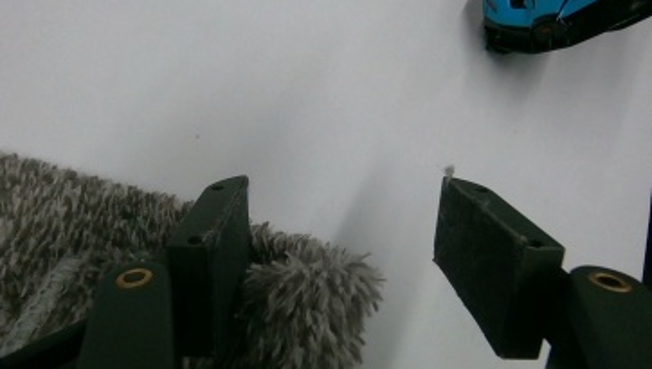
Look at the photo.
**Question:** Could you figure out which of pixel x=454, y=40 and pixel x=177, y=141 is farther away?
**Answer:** Pixel x=454, y=40 lies farther out.

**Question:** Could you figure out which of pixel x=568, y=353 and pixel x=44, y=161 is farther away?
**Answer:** Pixel x=44, y=161 lies farther out.

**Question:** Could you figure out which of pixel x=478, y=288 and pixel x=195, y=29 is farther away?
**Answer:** Pixel x=195, y=29 lies farther out.

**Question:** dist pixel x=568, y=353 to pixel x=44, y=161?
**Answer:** Best guess: 0.158 m.

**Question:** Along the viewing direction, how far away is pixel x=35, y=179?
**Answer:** It's about 0.121 m away.

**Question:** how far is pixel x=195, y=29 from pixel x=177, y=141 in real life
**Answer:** roughly 0.053 m

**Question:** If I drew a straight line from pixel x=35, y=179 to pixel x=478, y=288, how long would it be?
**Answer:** I get 0.133 m.

